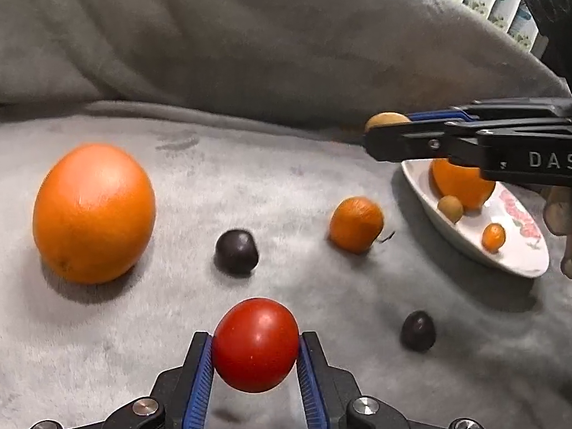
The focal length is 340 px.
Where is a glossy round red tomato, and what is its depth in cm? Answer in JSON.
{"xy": [257, 337], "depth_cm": 10.3}
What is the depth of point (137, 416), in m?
0.072
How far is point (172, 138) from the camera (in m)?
0.263
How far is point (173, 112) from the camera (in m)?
0.288
